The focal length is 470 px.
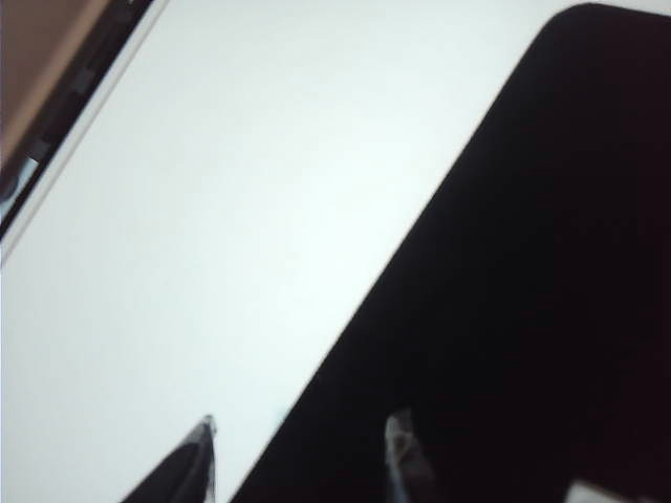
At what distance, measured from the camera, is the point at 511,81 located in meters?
0.197

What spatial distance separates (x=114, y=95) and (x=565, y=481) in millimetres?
348

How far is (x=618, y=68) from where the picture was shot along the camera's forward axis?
0.178 m

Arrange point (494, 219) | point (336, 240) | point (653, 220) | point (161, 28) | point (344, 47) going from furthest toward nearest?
1. point (161, 28)
2. point (344, 47)
3. point (336, 240)
4. point (494, 219)
5. point (653, 220)

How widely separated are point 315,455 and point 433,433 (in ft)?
0.155

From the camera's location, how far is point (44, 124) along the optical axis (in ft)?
1.211

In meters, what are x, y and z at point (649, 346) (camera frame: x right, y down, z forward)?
(0.092, 0.028, 0.145)

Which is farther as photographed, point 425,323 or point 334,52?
point 334,52

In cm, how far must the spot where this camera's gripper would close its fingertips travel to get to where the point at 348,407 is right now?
8.9

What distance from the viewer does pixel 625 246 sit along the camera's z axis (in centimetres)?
15.7

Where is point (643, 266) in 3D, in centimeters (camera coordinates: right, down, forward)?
(9.5, 0.4, 15.2)

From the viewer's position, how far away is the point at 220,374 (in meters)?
0.216

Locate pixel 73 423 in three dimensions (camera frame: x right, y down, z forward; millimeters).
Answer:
(-139, 88, 246)

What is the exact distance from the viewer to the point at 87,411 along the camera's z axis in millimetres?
245

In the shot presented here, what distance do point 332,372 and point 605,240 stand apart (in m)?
0.109

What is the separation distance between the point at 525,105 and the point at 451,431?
5.02 inches

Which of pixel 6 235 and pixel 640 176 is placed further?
pixel 6 235

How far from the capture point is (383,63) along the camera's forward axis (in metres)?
0.235

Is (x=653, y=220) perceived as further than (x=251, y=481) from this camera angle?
No

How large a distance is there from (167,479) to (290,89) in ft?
0.719

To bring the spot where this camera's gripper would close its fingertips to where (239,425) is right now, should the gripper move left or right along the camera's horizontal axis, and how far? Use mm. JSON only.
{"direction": "left", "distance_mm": 35}

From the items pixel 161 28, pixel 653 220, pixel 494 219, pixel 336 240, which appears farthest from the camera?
pixel 161 28

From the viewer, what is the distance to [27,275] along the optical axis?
0.310 meters

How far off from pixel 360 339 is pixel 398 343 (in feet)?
0.054

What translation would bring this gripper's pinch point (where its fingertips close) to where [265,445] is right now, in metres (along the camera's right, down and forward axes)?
(-0.023, 0.040, 0.099)

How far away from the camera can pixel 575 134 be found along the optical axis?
0.177 metres

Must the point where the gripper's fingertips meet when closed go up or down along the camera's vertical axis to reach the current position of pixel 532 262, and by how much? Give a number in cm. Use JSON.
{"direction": "up", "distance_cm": 3.4}
